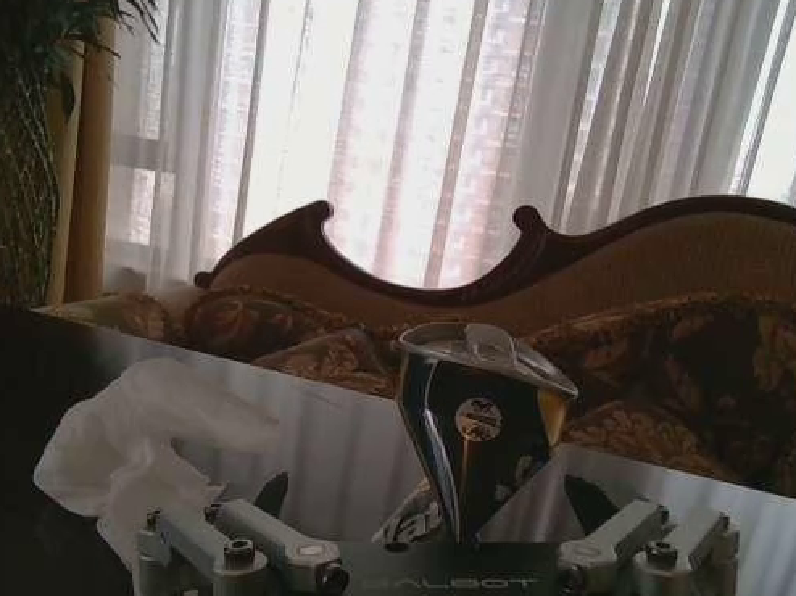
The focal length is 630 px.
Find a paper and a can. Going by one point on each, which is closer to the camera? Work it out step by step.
Paper: pixel (153, 434), depth ≈ 23.6 cm
Can: pixel (469, 429), depth ≈ 16.5 cm
Depths: 16.5 < 23.6
Answer: can
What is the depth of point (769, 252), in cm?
139.6
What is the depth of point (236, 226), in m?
2.379
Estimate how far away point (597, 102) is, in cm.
201.4
